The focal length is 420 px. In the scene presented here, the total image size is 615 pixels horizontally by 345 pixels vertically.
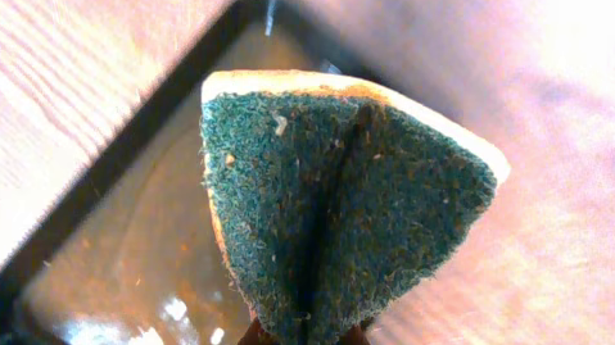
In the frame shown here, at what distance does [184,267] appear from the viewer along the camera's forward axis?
10.58 inches

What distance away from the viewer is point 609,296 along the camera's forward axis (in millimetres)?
314

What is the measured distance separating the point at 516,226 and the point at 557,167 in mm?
58

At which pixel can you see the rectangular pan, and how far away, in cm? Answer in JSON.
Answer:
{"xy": [81, 282], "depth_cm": 25.8}

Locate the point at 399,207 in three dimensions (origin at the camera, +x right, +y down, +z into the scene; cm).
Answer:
(1.5, 0.6, 6.8)

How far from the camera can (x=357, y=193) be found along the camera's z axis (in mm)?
70

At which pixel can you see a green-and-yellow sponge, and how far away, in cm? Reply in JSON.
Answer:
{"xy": [330, 210], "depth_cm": 7.2}

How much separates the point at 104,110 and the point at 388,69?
199mm

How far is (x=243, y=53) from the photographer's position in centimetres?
28.9

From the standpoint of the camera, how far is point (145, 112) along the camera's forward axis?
0.840ft

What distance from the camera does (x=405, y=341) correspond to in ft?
0.943

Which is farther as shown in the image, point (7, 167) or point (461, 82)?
point (461, 82)

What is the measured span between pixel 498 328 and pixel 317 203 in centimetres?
28.6

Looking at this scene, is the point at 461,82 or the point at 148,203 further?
the point at 461,82

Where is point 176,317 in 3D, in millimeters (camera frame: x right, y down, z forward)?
(-84, 93, 265)

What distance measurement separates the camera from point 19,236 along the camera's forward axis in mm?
257

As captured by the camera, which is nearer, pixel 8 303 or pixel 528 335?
pixel 8 303

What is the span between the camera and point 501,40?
1.057 ft

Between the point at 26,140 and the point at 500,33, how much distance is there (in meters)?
0.346
